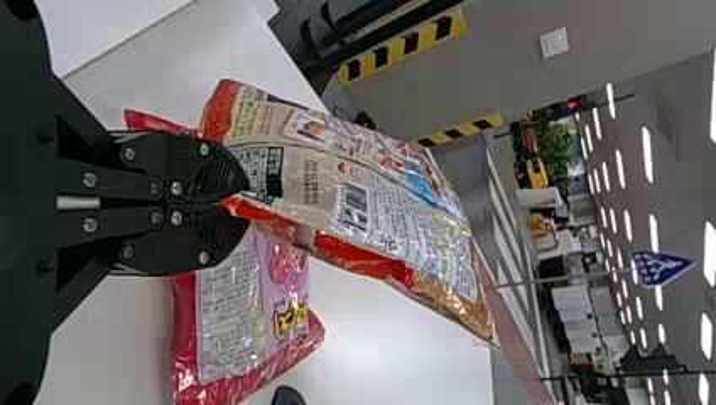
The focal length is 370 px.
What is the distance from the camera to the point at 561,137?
9220 millimetres

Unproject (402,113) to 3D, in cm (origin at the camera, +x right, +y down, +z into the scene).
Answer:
(24.8, -55.5, 233.8)

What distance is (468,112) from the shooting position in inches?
87.68

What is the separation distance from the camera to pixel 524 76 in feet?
6.674

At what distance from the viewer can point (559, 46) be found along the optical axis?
1.899m

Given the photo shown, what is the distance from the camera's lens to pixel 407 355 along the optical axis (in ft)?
2.121

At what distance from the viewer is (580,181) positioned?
10.220 meters

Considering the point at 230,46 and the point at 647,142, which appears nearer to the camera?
the point at 230,46

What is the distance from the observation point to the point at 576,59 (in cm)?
192.1

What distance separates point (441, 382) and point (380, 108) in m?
1.872

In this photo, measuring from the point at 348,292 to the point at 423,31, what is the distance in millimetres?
1826

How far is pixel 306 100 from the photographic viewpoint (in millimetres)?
543

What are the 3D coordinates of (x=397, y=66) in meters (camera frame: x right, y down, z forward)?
(0.200, -0.795, 2.166)

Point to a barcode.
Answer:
(352, 208)

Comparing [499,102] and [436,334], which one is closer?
[436,334]

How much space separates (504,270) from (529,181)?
4291 mm

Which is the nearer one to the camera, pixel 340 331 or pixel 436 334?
pixel 340 331

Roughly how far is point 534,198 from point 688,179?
3.010 m
